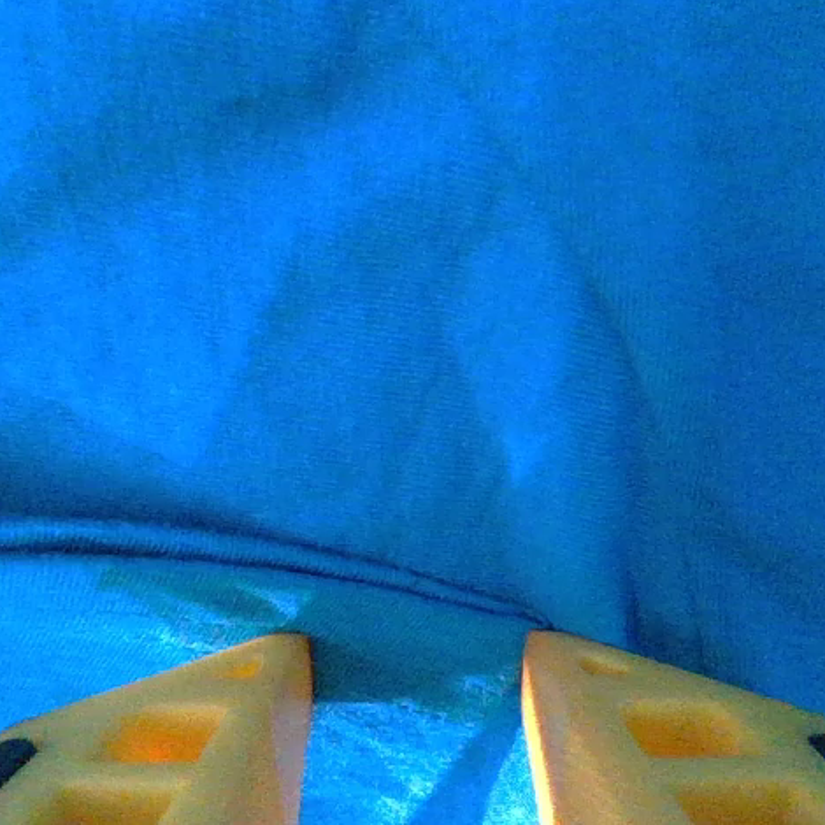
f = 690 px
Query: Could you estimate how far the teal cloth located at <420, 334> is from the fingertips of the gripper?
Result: 4.7 centimeters.
